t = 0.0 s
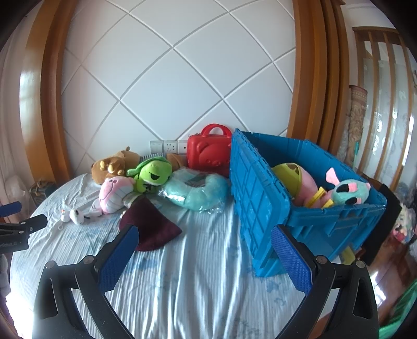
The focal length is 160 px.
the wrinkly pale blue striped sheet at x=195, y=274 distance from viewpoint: 40.0 cm
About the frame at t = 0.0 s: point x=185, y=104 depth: 81.7 cm
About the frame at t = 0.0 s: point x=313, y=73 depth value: 66.4 cm
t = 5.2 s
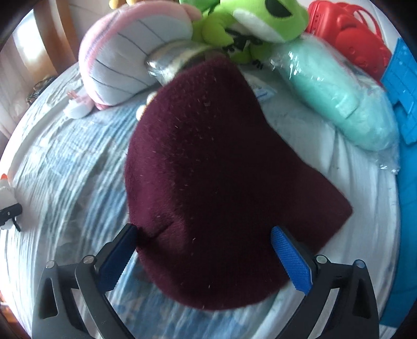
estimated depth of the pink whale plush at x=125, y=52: 10.9 cm
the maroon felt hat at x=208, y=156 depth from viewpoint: 10.7 cm
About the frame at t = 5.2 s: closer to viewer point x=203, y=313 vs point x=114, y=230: Point x=203, y=313
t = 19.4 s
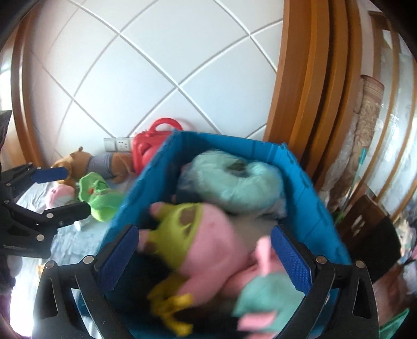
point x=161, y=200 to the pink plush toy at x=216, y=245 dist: 20.1 cm
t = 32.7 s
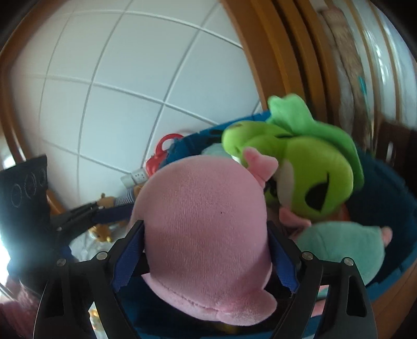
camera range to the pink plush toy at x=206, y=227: 8.4 cm
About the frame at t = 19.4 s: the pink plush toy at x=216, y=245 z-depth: 23.3 cm
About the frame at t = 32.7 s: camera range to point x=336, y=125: 66.7 cm
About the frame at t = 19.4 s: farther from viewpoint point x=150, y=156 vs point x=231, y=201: Point x=150, y=156
